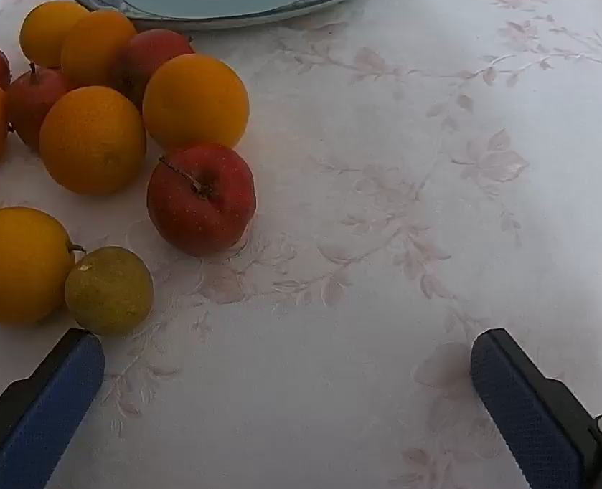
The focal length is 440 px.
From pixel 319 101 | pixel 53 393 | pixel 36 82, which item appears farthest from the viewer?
pixel 319 101

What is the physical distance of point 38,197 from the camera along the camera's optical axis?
0.136 metres

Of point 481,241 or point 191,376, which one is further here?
point 481,241

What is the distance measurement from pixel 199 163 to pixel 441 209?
7.8 cm

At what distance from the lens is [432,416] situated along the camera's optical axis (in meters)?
0.108

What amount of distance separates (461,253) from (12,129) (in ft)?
0.556

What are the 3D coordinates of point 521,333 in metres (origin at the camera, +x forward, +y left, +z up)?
(0.118, -0.065, -0.027)

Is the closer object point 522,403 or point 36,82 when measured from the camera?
point 522,403

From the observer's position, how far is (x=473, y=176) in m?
0.146

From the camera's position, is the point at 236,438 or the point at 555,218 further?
the point at 555,218

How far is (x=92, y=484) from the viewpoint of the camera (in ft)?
0.310

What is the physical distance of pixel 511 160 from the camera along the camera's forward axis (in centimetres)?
15.0

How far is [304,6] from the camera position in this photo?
16.6cm

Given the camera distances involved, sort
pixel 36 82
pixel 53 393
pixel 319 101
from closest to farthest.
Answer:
pixel 53 393 < pixel 36 82 < pixel 319 101

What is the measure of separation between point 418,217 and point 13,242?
0.119m

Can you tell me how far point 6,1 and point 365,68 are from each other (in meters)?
0.241

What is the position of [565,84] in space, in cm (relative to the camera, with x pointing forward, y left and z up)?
(17.1, -12.6, 7.2)

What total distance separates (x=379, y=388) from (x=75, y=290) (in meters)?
0.082

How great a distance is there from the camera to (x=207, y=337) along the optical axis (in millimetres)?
117

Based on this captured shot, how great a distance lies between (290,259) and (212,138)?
0.042 m

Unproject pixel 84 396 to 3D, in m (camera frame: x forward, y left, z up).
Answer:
(0.094, 0.052, -0.038)

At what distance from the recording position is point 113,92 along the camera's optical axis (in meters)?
0.122

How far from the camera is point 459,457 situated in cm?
10.2
